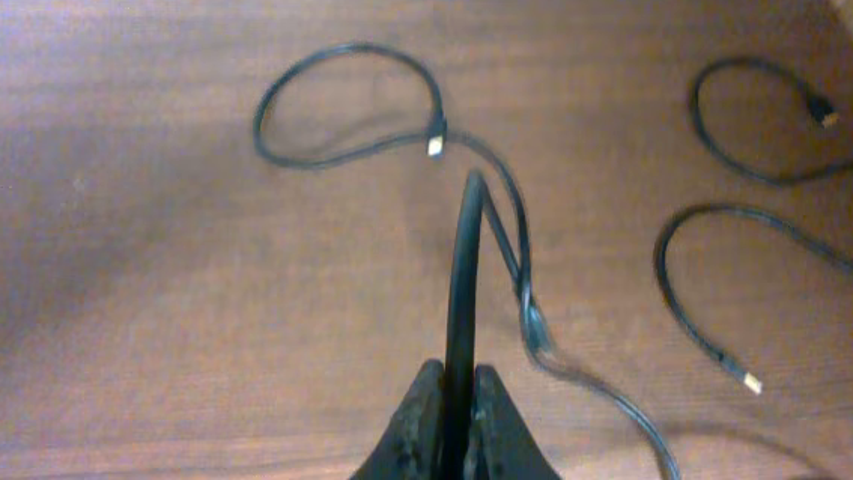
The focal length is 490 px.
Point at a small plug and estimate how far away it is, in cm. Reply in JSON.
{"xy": [822, 110], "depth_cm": 44.6}
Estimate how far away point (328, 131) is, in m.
0.398
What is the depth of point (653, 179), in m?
0.404
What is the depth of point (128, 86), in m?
0.400
